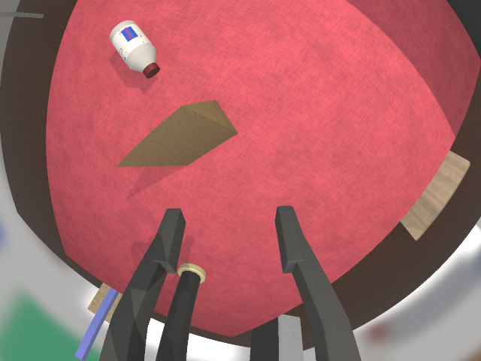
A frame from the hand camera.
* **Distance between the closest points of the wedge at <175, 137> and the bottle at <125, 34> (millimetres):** 109
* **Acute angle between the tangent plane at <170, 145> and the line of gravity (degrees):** 25
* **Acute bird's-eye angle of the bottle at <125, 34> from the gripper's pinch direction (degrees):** 57
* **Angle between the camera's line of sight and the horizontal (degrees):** 63
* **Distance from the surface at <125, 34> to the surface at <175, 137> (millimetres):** 231
